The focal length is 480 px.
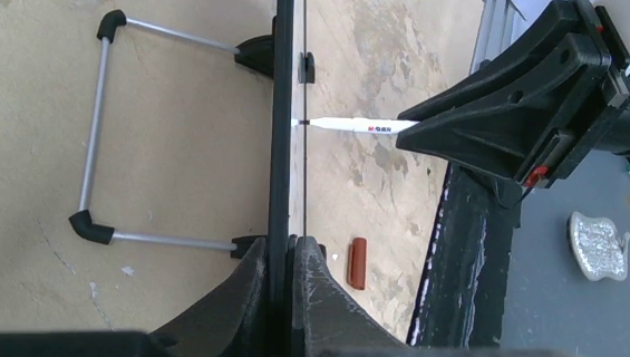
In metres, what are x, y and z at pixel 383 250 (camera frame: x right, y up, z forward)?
(0.060, -0.063, 0.424)

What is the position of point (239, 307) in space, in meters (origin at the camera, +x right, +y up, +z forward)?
(-0.014, -0.024, 0.090)

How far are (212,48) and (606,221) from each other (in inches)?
25.26

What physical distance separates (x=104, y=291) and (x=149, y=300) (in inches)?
1.07

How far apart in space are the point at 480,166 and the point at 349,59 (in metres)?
0.210

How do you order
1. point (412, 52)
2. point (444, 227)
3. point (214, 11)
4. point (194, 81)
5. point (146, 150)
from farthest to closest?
point (412, 52), point (444, 227), point (214, 11), point (194, 81), point (146, 150)

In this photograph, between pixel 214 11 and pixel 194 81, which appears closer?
pixel 194 81

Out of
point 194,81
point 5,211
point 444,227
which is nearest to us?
point 5,211

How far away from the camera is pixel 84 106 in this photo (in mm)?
298

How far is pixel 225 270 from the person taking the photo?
326 mm

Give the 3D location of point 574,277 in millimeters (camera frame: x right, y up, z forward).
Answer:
(340, -129, 627)

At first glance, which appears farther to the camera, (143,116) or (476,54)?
(476,54)

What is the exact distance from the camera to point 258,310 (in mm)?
89

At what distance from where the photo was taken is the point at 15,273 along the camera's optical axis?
0.250 metres

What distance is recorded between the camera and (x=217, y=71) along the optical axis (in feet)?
1.217

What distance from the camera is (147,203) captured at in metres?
0.305

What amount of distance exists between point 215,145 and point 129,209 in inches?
3.16

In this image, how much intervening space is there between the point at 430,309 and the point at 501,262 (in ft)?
0.430

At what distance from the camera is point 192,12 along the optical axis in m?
0.372

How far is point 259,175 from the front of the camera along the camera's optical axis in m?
0.367

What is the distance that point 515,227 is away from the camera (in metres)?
0.567

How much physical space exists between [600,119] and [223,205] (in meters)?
0.238

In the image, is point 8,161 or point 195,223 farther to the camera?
point 195,223
